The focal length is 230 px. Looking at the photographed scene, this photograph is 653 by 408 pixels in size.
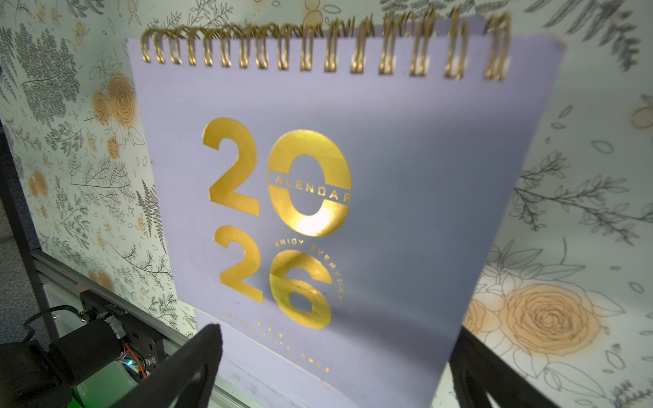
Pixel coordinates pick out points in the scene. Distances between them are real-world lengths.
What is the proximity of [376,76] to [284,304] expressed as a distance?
94 mm

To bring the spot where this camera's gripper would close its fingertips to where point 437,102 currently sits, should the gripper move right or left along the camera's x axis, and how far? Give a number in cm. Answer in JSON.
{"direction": "right", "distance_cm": 2.7}

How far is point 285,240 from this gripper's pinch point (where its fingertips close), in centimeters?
4.2

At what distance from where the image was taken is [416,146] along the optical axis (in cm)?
6.3

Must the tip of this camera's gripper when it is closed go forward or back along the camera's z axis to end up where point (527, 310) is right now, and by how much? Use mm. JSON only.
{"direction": "forward", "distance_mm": 26}

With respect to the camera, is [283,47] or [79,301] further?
[79,301]

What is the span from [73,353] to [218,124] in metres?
0.403

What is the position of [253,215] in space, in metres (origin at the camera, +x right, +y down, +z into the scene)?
(-0.032, 0.004, 0.098)

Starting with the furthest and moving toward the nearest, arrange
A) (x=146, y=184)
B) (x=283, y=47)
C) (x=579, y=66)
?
(x=146, y=184)
(x=579, y=66)
(x=283, y=47)

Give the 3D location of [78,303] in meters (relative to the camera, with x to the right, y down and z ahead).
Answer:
(-0.443, 0.160, 0.402)

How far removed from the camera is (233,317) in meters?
0.130

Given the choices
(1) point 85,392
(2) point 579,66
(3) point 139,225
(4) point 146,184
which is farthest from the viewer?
(1) point 85,392

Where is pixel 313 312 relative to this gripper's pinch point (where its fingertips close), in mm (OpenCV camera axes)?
(-8, -7, 5)

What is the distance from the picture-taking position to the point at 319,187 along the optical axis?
8.0 cm

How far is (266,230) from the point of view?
97 millimetres

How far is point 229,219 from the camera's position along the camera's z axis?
0.345ft

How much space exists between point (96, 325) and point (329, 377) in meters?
0.394

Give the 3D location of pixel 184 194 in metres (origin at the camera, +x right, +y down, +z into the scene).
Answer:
(-0.071, -0.005, 0.113)

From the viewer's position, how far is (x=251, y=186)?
0.093 meters

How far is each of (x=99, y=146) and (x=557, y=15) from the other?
39.2 cm

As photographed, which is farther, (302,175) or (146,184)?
(146,184)

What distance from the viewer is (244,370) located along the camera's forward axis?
0.494 ft

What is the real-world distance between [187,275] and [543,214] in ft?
0.622

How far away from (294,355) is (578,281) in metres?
0.143

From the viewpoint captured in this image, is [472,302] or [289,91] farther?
[472,302]

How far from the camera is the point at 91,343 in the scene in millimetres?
305

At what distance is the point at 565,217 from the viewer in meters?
0.107
